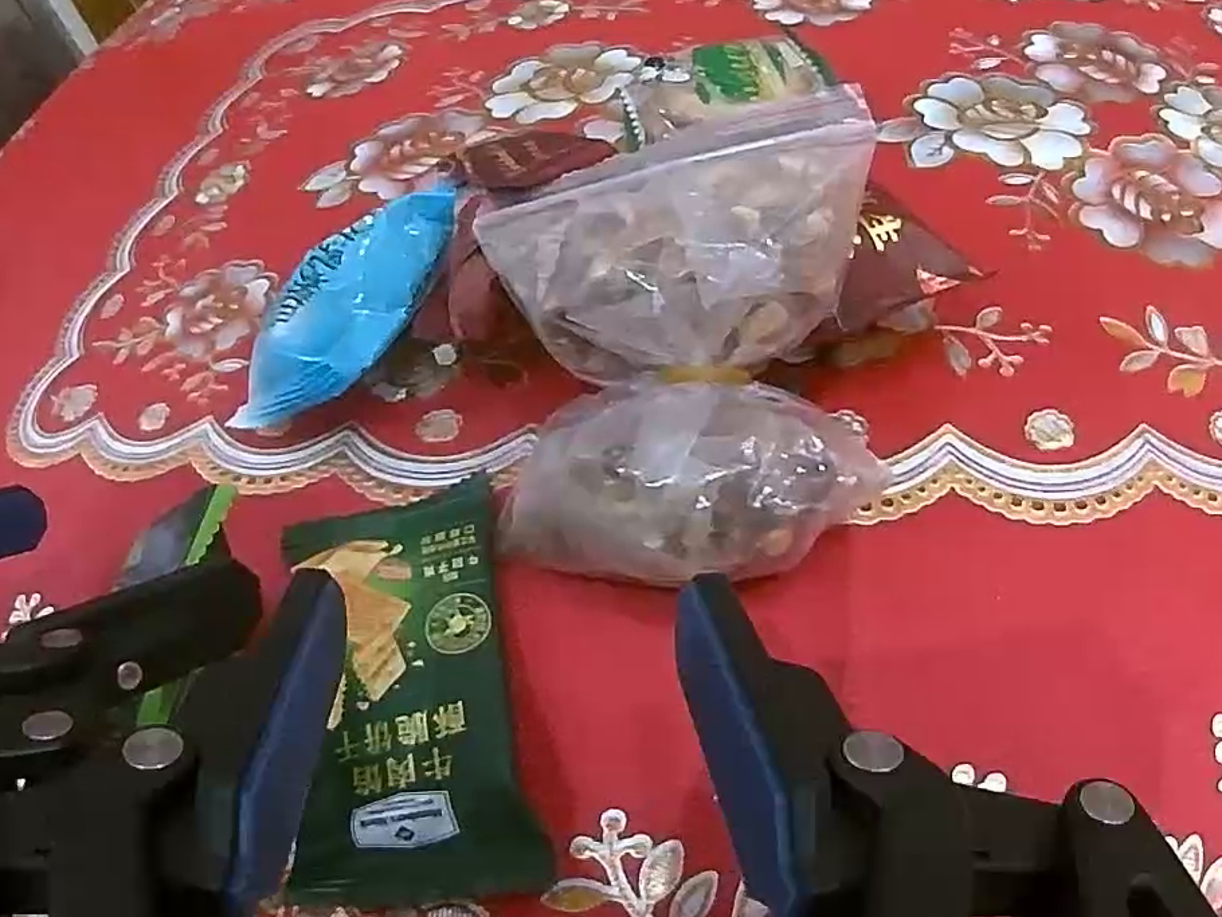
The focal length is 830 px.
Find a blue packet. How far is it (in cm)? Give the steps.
Pixel: (349, 300)
Edge pixels: (263, 427), (420, 191)
Apparent size = sqrt((420 - 263)^2 + (427 - 191)^2) = 283 px
Real size ≈ 7.6 cm
Depth = focal length * real size / apparent size = 830 * 7.6 / 283 = 22.3 cm
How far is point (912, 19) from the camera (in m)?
0.26
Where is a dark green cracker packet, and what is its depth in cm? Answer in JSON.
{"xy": [416, 808], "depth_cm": 14.0}
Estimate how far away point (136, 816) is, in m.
0.06
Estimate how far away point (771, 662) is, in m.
0.09
